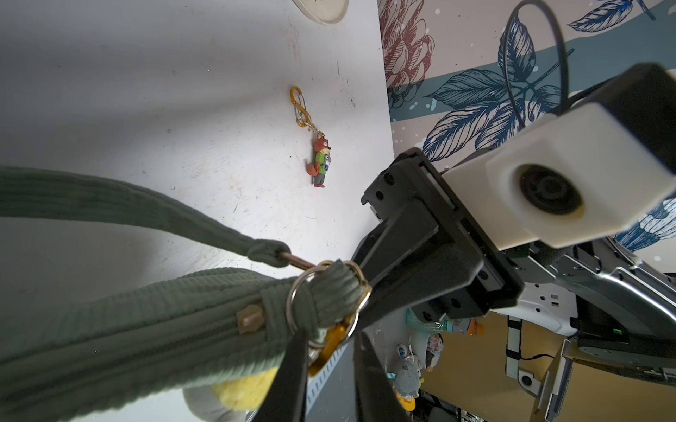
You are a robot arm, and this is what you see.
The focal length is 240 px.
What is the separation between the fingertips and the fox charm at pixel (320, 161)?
11.8 inches
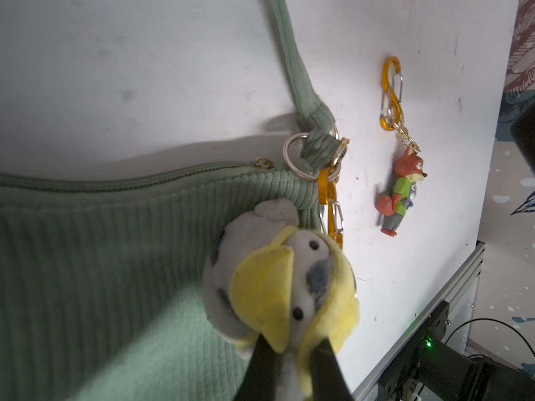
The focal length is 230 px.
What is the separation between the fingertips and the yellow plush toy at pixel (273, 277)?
1.3 inches
